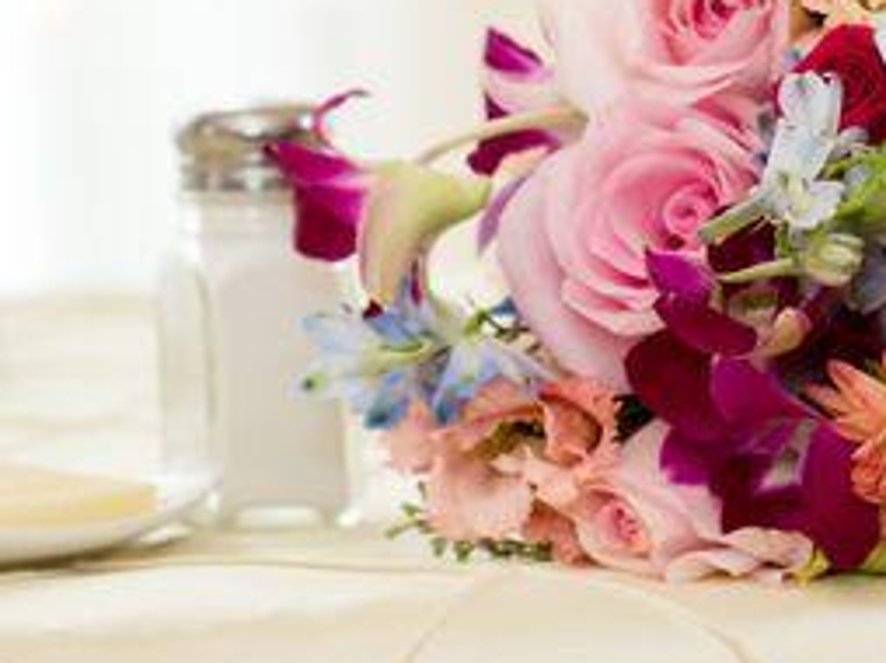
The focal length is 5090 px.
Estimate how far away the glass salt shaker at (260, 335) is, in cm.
121.9
